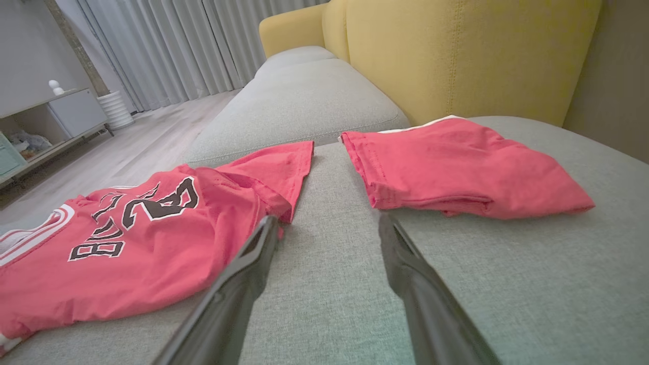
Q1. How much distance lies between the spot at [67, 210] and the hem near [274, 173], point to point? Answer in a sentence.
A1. A string stretched from the spot at [67, 210] to the hem near [274, 173] would measure 12.3 inches.

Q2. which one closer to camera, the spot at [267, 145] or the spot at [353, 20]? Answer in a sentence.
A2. Of the spot at [353, 20] and the spot at [267, 145], the one nearer the lens is the spot at [267, 145].

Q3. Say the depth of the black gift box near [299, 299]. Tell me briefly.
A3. There isn't a black gift box in this view.

